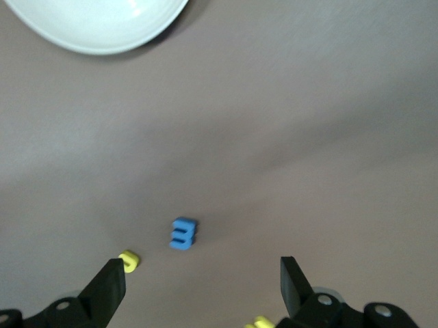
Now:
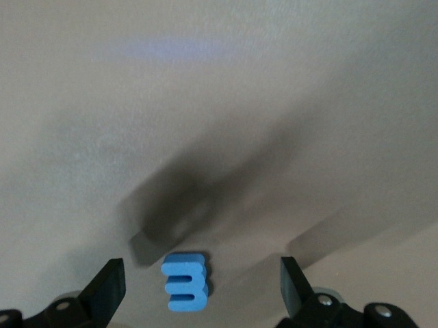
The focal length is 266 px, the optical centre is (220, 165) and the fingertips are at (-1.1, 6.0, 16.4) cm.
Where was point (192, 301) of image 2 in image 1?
[183, 243]
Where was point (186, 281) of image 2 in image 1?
[183, 232]
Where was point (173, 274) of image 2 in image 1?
[178, 227]
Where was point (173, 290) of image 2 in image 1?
[175, 235]
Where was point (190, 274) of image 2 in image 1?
[187, 229]
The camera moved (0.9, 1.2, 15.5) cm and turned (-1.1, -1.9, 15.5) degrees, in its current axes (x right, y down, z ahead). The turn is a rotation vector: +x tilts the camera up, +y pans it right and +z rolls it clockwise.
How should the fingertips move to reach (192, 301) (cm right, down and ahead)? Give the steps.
In image 1: (183, 243)
Lens distortion: small
Corrected for the turn = (183, 243) rotated by (1.1, 1.9, -15.5) degrees = (213, 243)
Disparity in y = 243 − 301 = -58 px
Pixels from centre = 243 − 165 = 78 px
Depth = (focal length × move down − pixels from centre × move ahead) / disparity = (266 × 1.2 − 78 × 15.5) / (-58) = (319.2 − 1209) / (-58) = -889.8 / (-58) = 15.3 cm
Right of the camera = (x − centre x) × depth / focal length = (192 − 220) × 15.3 / 266 = -1.6 cm
Down from the camera = (y − centre y) × depth / focal length = (301 − 165) × 15.3 / 266 = 7.8 cm
Offset = (right, down, depth) − fingertips = (-1.6, 7.8, 15.3) − (-1.1, 6.0, 16.4) = (-0.5, 1.8, -1.1) cm
Between the fingers? no
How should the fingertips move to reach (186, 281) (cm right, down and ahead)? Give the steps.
In image 1: (183, 232)
Lens distortion: small
Corrected for the turn = (183, 232) rotated by (1.1, 1.9, -15.5) degrees = (210, 233)
Disparity in y = 233 − 281 = -48 px
Pixels from centre = 233 − 165 = 68 px
Depth = (focal length × move down − pixels from centre × move ahead) / disparity = (266 × 1.2 − 68 × 15.5) / (-48) = (319.2 − 1054) / (-48) = -734.8 / (-48) = 15.3 cm
Right of the camera = (x − centre x) × depth / focal length = (186 − 220) × 15.3 / 266 = -2.0 cm
Down from the camera = (y − centre y) × depth / focal length = (281 − 165) × 15.3 / 266 = 6.7 cm
Offset = (right, down, depth) − fingertips = (-2.0, 6.7, 15.3) − (-1.1, 6.0, 16.4) = (-0.9, 0.7, -1.1) cm
Between the fingers? yes
